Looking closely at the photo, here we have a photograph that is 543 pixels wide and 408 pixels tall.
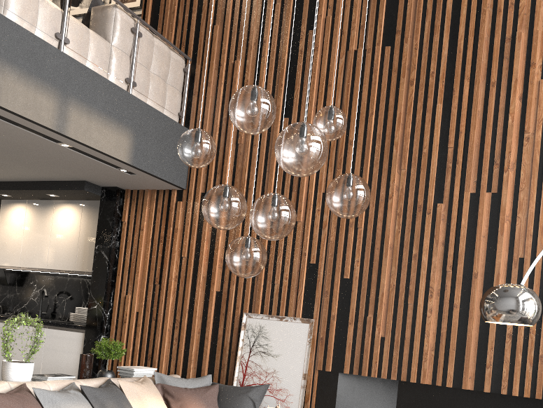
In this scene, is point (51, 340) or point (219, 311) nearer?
point (219, 311)

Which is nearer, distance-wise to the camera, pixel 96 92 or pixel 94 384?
pixel 94 384

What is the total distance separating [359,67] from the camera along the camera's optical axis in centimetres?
581

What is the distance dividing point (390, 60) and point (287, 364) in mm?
2866

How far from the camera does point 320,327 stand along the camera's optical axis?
17.7 feet

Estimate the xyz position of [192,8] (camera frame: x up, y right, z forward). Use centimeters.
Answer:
(200, -83, 684)

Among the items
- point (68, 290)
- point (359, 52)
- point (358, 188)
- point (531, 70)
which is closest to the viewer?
point (358, 188)

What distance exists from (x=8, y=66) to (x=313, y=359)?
10.9 feet

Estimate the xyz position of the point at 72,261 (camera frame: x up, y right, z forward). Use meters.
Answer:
(-0.64, -2.24, 6.92)

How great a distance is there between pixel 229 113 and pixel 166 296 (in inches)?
144

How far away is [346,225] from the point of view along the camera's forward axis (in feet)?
18.2

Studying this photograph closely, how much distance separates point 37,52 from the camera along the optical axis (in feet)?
15.4

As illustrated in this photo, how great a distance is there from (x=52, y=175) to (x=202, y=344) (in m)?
2.32

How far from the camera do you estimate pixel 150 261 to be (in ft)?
20.9

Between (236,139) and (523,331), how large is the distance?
3.23 metres

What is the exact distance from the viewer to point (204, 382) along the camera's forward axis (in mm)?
5282

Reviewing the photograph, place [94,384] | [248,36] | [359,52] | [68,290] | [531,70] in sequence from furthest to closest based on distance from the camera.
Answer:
[68,290] > [248,36] > [359,52] > [531,70] > [94,384]

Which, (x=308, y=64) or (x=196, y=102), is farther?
(x=196, y=102)

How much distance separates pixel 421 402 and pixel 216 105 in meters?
3.51

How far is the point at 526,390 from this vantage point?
455 cm

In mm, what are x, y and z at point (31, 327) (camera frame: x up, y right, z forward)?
(-1363, -2684, 6746)

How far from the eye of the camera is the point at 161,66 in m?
6.16

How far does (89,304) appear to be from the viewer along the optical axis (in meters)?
6.42
